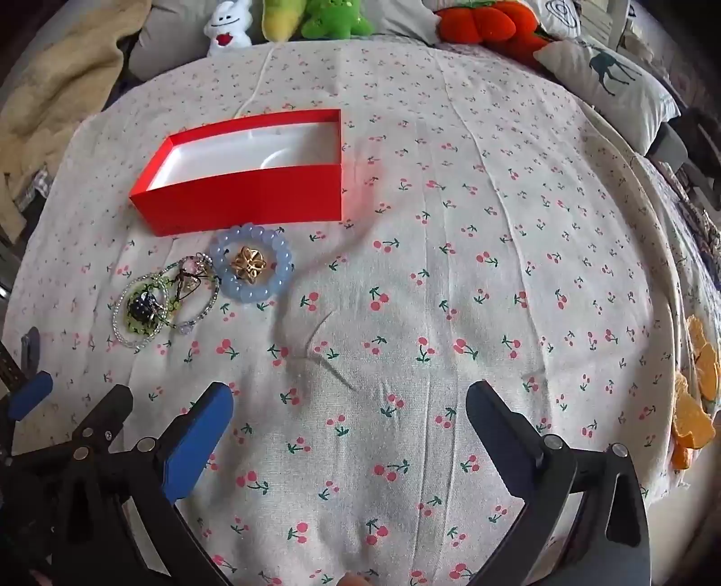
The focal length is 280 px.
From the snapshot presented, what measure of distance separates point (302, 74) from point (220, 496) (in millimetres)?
516

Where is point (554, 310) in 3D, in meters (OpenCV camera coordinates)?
(0.162, 0.005, 0.180)

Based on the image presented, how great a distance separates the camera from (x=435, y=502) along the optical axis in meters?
0.123

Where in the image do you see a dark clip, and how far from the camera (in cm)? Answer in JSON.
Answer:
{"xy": [143, 307], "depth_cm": 16.9}

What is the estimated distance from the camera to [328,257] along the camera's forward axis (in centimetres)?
20.1

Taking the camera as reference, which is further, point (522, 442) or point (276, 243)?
point (276, 243)

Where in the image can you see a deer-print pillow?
(608, 85)

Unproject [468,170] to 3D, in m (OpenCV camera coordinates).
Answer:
(0.119, -0.137, 0.243)

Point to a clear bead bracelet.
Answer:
(117, 322)

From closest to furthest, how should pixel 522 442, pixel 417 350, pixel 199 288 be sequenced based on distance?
pixel 522 442 < pixel 417 350 < pixel 199 288

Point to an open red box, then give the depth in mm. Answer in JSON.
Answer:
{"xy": [253, 198], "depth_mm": 189}

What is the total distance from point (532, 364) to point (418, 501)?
117 millimetres

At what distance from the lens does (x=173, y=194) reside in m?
0.171

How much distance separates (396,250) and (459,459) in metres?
0.147

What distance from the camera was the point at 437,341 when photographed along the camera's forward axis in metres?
0.168

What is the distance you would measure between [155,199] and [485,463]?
11.86 inches

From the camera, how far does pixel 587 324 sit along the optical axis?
0.174 meters

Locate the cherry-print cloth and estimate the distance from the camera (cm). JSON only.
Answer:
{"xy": [450, 288], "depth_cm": 18.8}

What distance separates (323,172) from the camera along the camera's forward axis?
0.570 ft

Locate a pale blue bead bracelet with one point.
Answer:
(280, 281)

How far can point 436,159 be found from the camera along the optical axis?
25.1 centimetres

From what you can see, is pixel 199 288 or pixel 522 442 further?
pixel 199 288

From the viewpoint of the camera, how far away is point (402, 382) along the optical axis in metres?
0.153
